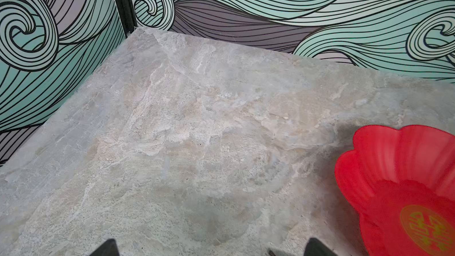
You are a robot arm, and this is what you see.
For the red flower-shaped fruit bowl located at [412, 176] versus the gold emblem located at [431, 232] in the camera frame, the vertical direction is up.
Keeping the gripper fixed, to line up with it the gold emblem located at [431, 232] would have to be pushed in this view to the left.
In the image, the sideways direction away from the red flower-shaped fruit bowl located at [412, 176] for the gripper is left.
